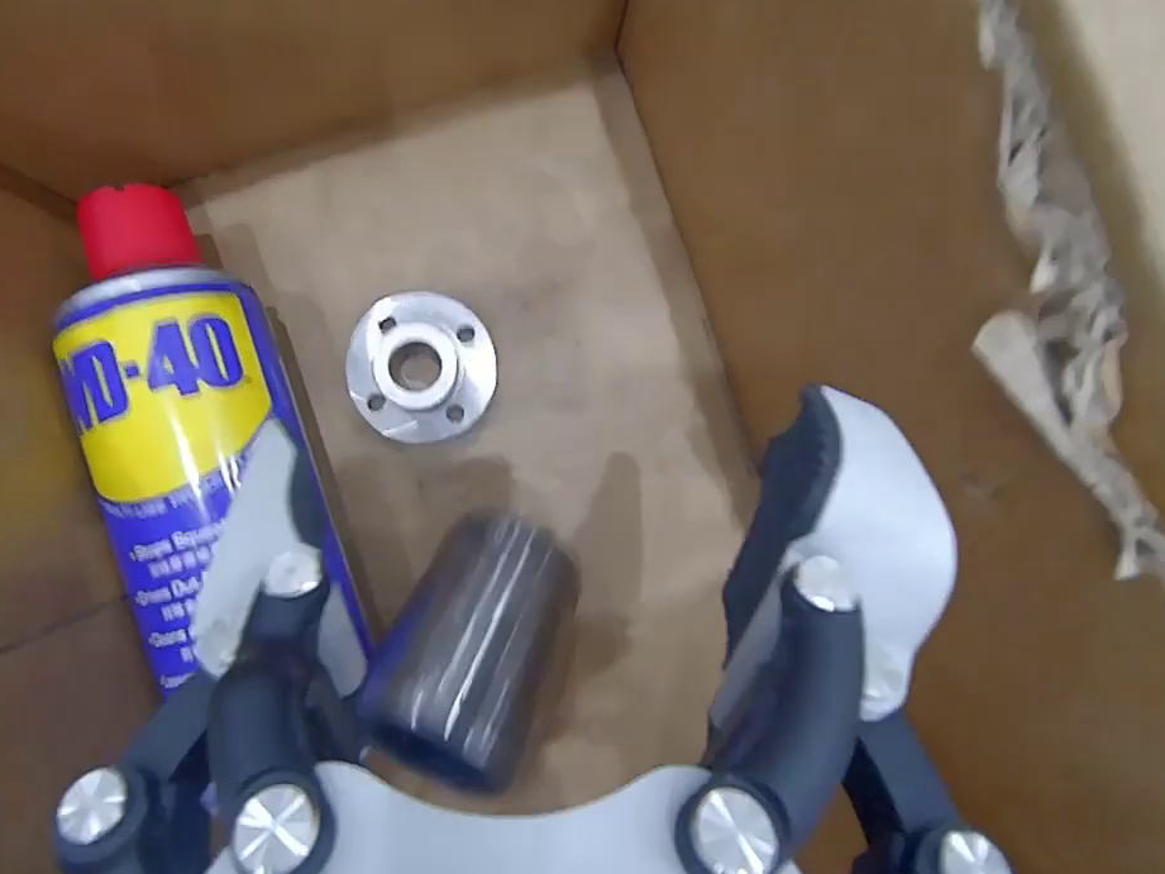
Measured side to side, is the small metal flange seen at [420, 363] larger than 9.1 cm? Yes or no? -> no
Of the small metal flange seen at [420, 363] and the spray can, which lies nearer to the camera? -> the spray can
